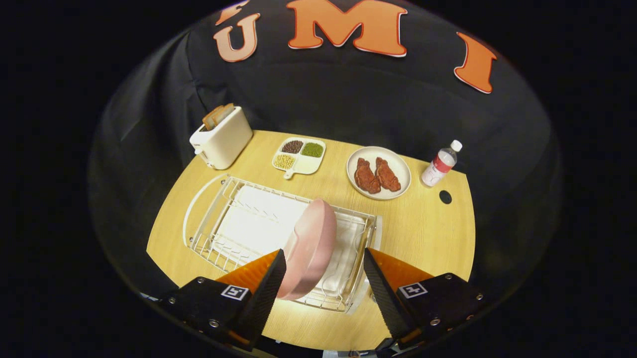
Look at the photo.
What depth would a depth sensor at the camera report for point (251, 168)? about 50.4 centimeters
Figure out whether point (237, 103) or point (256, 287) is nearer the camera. point (256, 287)
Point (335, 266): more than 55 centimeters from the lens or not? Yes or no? no
